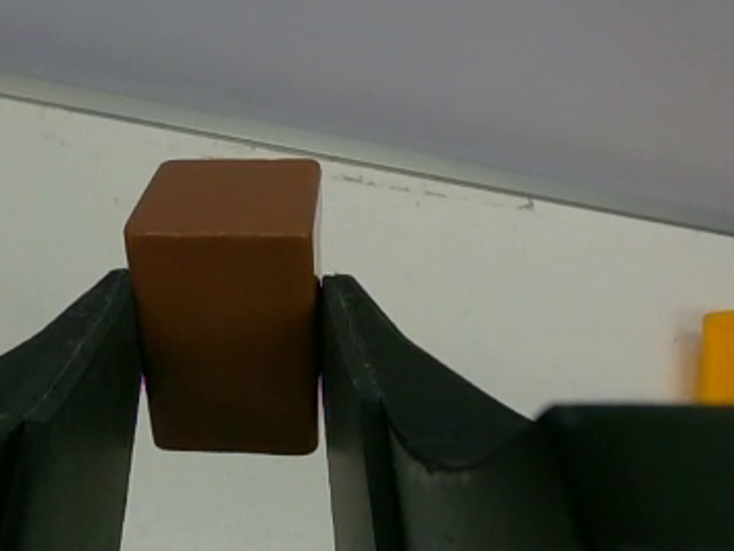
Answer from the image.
how much farther the spot at (628,294) is than the brown wooden block at (225,302) - 57.7 centimetres
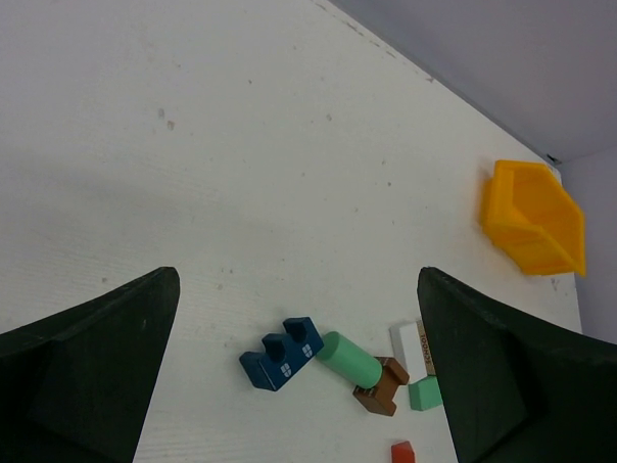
how much farther the spot at (66,39) is than the spot at (576,453) - 22.2 centimetres
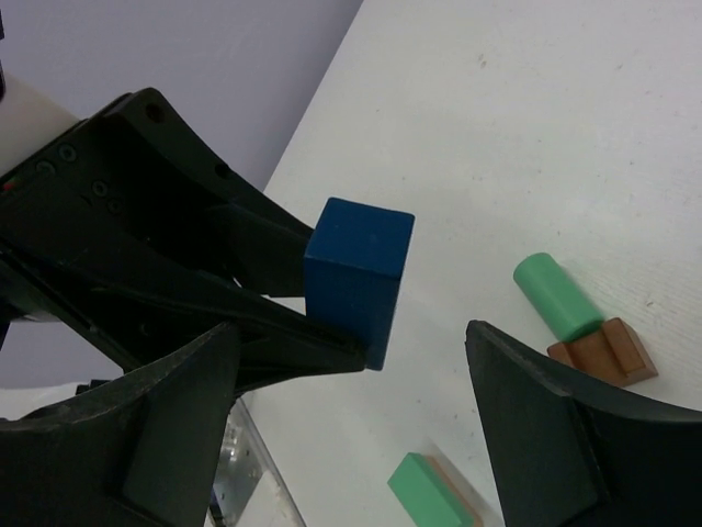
how much farther the spot at (444,340) is than the green cylinder at (558,294) - 8.1 centimetres
